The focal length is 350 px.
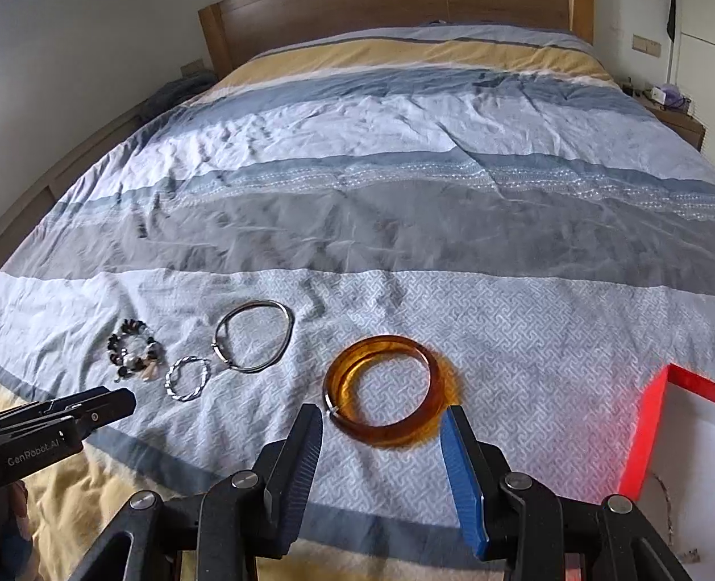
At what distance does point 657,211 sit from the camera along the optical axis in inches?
11.54

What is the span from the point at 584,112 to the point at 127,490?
2.998ft

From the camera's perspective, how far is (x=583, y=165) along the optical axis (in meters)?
0.378

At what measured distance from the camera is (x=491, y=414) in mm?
185

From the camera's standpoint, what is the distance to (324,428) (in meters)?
0.202

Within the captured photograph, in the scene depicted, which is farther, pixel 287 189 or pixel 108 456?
pixel 287 189

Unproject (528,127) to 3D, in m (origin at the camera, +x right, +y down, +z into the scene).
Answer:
(0.276, -0.279, 0.486)

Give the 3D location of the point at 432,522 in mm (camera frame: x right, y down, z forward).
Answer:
(38, 120, 150)

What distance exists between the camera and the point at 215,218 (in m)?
0.411

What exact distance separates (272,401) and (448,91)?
2.385 feet

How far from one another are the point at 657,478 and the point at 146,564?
24.4cm

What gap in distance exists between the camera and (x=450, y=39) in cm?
98.9

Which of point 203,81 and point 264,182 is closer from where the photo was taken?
point 264,182

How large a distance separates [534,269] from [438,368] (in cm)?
12.3

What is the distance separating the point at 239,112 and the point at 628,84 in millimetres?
1673

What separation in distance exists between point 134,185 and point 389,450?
751 millimetres

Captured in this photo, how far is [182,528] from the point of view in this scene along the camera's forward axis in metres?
0.060

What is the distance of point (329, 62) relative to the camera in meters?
1.038

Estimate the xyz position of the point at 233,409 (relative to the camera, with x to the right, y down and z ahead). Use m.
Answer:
(-0.087, 0.081, 0.224)

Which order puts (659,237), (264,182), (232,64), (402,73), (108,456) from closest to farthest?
(108,456)
(659,237)
(264,182)
(402,73)
(232,64)

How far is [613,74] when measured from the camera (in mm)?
1096

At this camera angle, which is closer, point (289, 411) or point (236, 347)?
point (289, 411)

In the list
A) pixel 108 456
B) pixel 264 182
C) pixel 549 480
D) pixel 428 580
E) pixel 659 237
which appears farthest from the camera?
pixel 264 182
